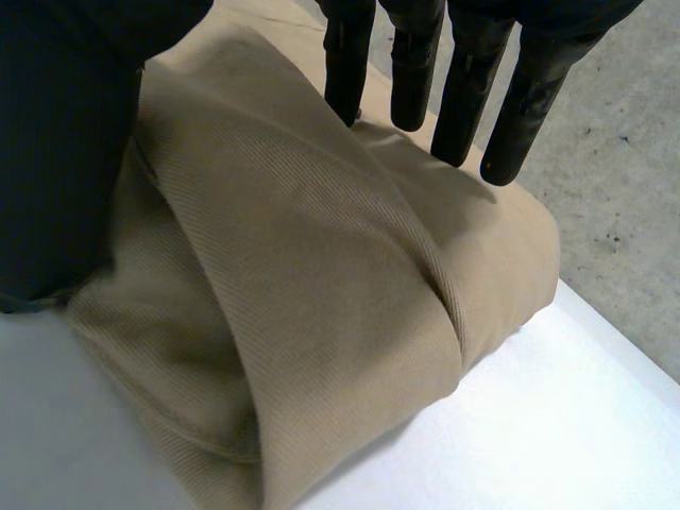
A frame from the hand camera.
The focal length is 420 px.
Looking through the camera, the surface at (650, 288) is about 48.0 centimetres away.
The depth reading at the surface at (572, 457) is 17.6 centimetres.
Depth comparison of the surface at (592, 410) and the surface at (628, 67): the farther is the surface at (628, 67).
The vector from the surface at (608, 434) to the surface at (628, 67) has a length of 44.6 centimetres.
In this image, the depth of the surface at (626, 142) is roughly 48.3 centimetres.
